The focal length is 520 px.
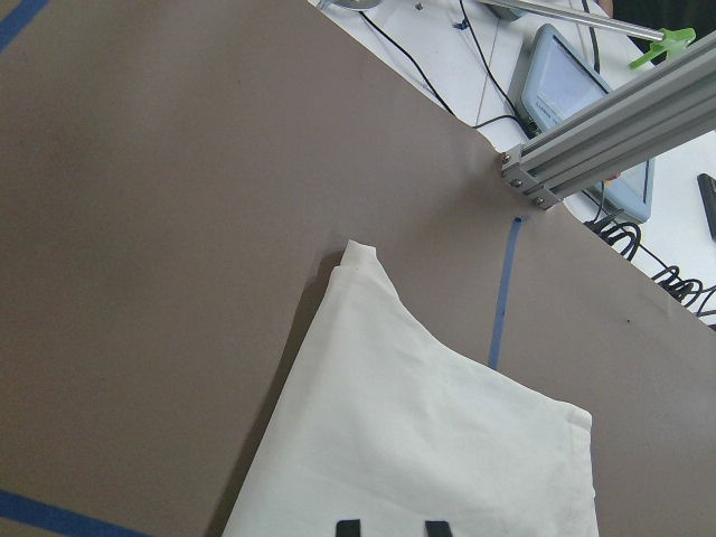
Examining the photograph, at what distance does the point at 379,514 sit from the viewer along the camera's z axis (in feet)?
1.08

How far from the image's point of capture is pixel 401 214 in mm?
421

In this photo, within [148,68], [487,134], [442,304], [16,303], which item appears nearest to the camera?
[16,303]

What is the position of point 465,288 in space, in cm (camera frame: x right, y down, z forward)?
(9.0, 1.4, 43.8)

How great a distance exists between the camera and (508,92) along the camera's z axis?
76.5 cm

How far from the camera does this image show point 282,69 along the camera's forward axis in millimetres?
396

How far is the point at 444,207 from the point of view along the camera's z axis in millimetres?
452

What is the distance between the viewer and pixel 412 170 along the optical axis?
1.453 feet

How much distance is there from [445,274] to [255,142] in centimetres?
18.3

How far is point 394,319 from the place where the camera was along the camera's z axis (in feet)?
1.26

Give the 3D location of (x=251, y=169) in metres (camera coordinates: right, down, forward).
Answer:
(-0.073, -0.070, 0.355)

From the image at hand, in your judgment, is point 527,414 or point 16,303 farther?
point 527,414

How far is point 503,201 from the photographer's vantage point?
0.50 m

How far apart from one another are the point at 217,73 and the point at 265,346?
0.19 metres

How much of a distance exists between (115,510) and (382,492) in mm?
159

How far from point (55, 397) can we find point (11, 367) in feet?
0.08

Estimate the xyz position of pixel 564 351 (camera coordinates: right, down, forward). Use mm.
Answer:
(192, 75, 487)

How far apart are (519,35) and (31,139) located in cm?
76.9

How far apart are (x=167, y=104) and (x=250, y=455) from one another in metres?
0.22

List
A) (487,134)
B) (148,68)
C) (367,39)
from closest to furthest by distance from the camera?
(148,68) < (367,39) < (487,134)

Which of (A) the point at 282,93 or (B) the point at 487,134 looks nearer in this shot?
(A) the point at 282,93

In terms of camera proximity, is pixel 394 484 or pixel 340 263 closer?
pixel 394 484

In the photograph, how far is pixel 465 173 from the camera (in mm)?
482
